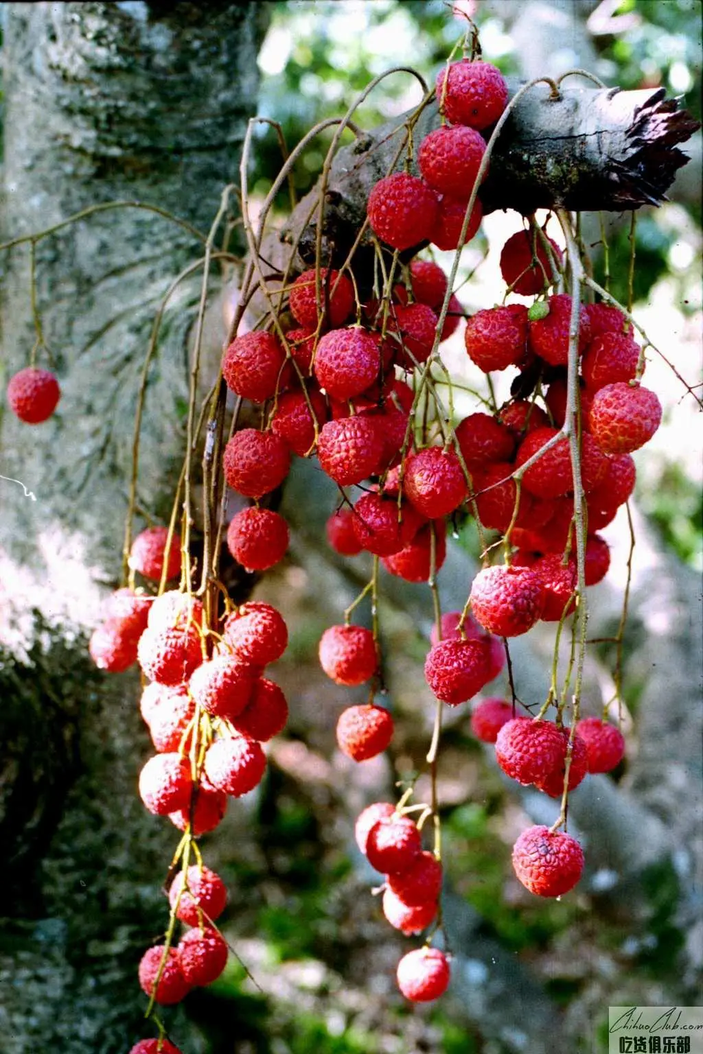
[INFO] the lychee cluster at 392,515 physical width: 25.8 centimeters
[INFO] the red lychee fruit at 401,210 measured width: 3.1 centimeters
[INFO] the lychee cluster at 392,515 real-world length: 44.2 centimeters
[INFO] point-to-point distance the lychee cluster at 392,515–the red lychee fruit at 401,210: 12.6 centimeters
